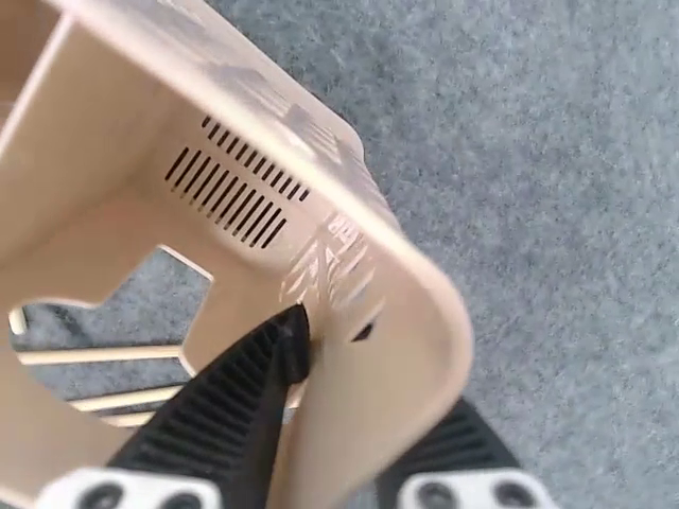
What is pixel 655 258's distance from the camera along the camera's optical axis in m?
0.268

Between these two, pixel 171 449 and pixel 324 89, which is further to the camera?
pixel 324 89

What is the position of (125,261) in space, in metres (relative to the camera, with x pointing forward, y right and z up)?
(0.177, -0.077, -0.004)

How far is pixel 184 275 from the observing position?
0.745 ft

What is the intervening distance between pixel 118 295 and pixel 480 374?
0.190 m

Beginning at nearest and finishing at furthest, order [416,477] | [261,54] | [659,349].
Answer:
1. [416,477]
2. [261,54]
3. [659,349]

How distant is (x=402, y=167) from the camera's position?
232 millimetres

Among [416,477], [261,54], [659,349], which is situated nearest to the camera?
[416,477]

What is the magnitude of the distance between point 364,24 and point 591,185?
0.141m

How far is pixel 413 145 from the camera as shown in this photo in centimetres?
23.1

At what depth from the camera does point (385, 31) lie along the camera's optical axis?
218 millimetres

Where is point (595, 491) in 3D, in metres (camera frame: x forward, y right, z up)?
(0.297, 0.161, -0.149)

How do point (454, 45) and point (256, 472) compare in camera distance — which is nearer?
point (256, 472)

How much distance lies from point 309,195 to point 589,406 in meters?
0.208

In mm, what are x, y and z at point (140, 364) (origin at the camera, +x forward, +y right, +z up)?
(233, -93, -55)

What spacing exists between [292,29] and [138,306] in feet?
0.474

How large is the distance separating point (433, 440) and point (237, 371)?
4.4 cm

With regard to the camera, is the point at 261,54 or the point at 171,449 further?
the point at 261,54

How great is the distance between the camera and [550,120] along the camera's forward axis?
0.239 m

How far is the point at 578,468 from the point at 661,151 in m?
0.188

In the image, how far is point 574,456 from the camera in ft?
0.942

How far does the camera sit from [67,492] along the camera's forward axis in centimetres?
7.1

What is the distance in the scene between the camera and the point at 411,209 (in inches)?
9.35
